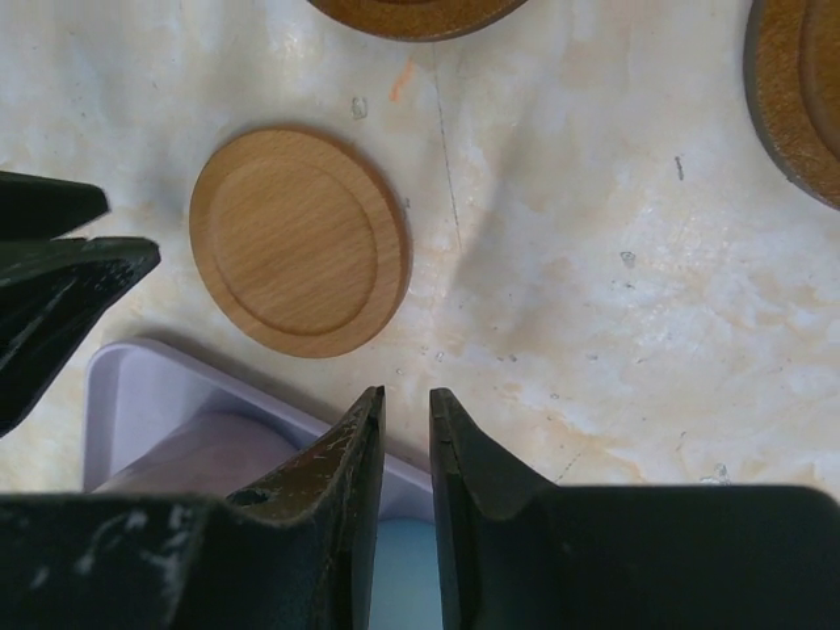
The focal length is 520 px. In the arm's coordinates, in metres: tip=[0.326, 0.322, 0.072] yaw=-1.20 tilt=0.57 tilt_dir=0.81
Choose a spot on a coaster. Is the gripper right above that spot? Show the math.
Coaster: pixel (299, 240)
Where the gripper would land: (445, 325)
Gap right in the image ~ -0.055 m
Gap up in the image ~ 0.031 m
Image right, in the arm's axes = (cos(yaw), sin(yaw)) = (cos(-1.20), sin(-1.20)) = (0.362, -0.932)
Image up, in the arm's axes = (-sin(yaw), cos(yaw)) = (0.932, 0.362)
Move = gap right * image right + gap up * image up = -0.055 * (0.362, -0.932) + 0.031 * (0.932, 0.362) = (0.009, 0.062) m
New position = tip + move = (0.326, 0.322) + (0.009, 0.062) = (0.335, 0.384) m
Length of the move = sqrt(0.009**2 + 0.062**2) = 0.063 m
Lined up (within 0.02 m)? 0.063 >= 0.02, so no
